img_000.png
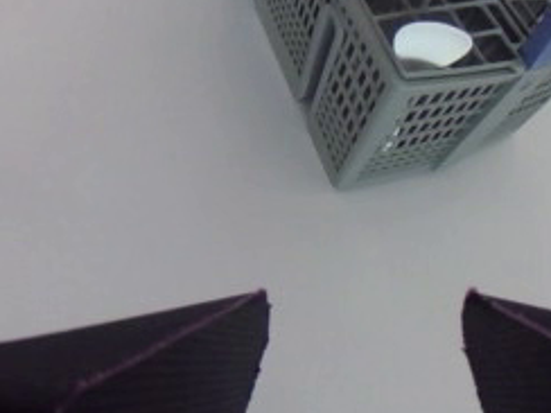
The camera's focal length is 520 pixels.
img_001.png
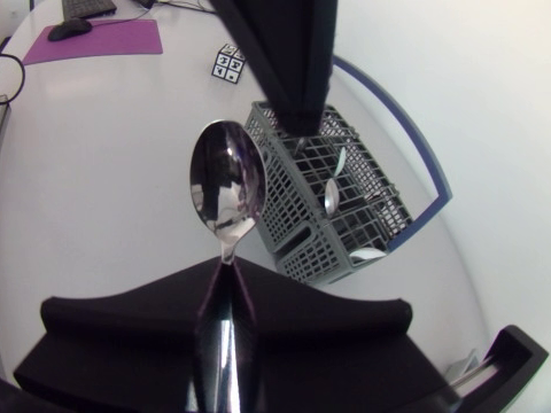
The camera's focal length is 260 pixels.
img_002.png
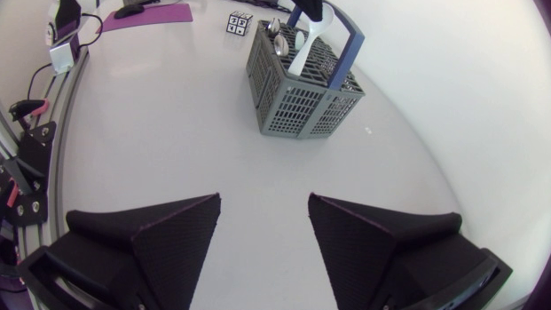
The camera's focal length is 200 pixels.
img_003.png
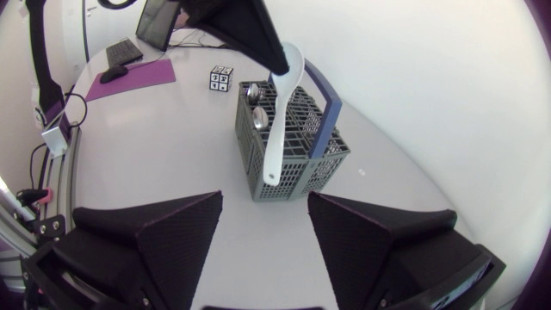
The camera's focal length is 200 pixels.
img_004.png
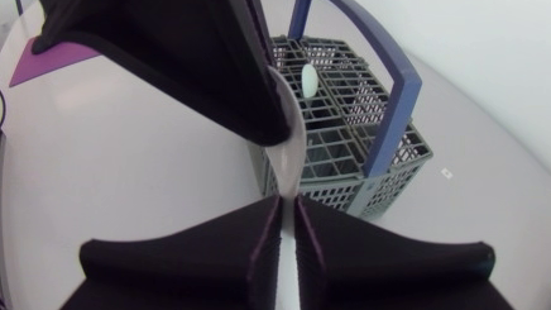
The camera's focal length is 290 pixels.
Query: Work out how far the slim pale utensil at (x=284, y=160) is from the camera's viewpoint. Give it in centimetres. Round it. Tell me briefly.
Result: 10 cm or so.
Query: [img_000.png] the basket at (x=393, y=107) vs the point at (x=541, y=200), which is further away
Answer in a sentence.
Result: That would be the point at (x=541, y=200).
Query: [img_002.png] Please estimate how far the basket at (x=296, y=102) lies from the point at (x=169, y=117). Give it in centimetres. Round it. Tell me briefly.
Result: Roughly 20 cm.
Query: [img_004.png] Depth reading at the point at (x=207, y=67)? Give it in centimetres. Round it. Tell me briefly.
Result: 7 cm, roughly.
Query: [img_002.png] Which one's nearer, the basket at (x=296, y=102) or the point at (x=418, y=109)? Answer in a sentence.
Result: The basket at (x=296, y=102) is the nearer one.
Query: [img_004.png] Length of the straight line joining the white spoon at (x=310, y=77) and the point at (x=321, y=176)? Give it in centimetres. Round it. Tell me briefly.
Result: Around 10 cm, point to point.
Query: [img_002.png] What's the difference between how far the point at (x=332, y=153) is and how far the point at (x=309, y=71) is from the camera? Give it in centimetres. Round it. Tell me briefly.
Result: Around 9 cm, I think.
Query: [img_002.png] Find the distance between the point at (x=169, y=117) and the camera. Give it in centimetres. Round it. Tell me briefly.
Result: Somewhere near 29 cm.
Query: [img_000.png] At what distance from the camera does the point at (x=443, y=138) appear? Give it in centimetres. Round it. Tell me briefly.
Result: 26 cm from the camera.
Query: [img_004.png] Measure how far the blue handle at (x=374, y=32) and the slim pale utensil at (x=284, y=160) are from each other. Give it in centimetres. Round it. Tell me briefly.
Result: About 14 cm, straight-line.
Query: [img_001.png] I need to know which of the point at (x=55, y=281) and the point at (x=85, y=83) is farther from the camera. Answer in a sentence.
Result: The point at (x=85, y=83), it's more distant.
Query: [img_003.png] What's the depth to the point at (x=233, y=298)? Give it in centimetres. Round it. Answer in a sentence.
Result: The depth is 21 cm.
